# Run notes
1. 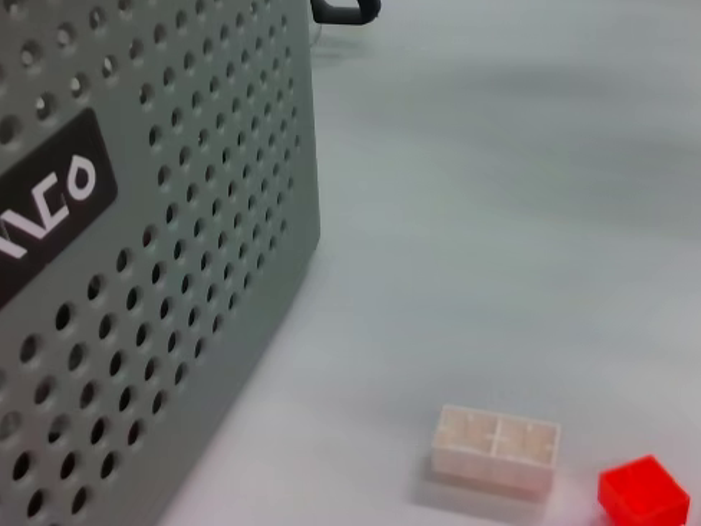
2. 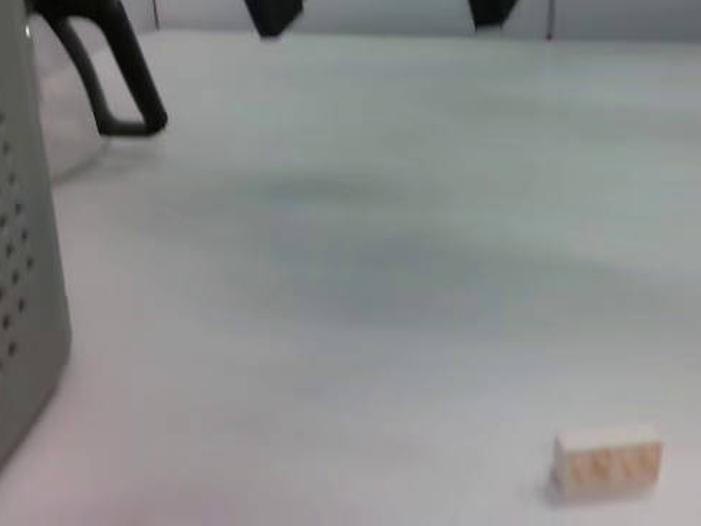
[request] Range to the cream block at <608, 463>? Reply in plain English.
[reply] In camera coordinates, the cream block at <608, 463> has a depth of 269 millimetres.
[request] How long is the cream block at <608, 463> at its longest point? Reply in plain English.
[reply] Physically, the cream block at <608, 463> is about 32 millimetres in length.
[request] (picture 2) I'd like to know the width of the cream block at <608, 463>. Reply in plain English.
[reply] Measured across, the cream block at <608, 463> comes to 18 millimetres.
